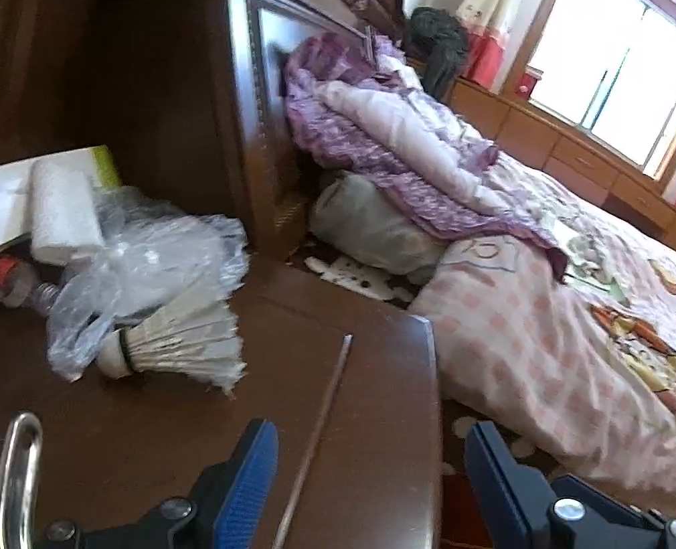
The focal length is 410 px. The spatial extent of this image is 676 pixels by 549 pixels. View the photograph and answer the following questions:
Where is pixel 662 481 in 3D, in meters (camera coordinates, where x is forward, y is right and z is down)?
(0.358, 0.424, 0.259)

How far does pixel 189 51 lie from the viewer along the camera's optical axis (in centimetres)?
30.3

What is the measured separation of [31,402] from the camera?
173mm

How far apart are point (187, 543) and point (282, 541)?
0.118m

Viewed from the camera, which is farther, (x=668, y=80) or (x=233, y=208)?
(x=668, y=80)

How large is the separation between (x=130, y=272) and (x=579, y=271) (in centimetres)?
78.5

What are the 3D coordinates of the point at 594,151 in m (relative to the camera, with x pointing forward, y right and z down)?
(2.342, 1.727, -0.902)

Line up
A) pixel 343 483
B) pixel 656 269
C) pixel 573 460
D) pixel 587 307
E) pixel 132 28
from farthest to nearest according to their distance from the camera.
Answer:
pixel 656 269 > pixel 587 307 > pixel 573 460 > pixel 132 28 > pixel 343 483

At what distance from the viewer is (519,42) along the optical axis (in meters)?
2.461

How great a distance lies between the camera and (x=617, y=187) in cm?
237.5

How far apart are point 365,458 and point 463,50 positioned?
2.716 metres

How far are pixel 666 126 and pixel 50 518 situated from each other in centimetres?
387.8

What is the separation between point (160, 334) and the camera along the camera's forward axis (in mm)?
199

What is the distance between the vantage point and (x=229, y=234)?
1.007ft

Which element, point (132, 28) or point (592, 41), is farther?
point (592, 41)

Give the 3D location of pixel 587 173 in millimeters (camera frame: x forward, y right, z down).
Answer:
(2404, 1700, -748)

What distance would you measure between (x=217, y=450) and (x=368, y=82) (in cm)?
56.9

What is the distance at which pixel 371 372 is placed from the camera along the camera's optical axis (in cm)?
28.3

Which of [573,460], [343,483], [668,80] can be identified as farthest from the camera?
[668,80]

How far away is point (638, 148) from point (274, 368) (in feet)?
11.832

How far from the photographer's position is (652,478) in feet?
1.181

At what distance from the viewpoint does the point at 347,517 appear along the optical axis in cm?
18.2
